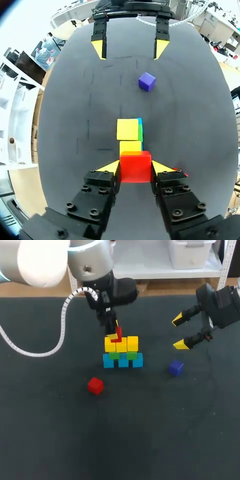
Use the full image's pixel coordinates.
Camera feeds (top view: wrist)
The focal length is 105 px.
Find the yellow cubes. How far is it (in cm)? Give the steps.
Pixel: (128, 129)
Edges: (117, 129), (138, 129)
Size in pixels = 138 - 117 = 21 px
Physical size ≈ 3.0 cm
Distance = focal length · physical size / size in pixels = 105 · 3.0 / 21 = 15.0 cm
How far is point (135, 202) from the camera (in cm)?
20.5
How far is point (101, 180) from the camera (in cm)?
6.4
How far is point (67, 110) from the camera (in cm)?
25.3
